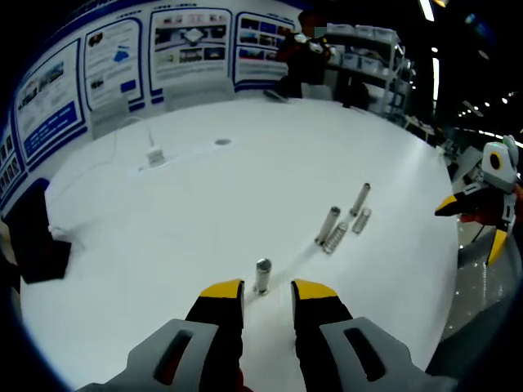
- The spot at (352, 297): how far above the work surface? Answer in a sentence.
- Its height is 0.0 centimeters.
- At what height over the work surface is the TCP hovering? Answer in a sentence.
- I'd estimate 5.3 centimeters.
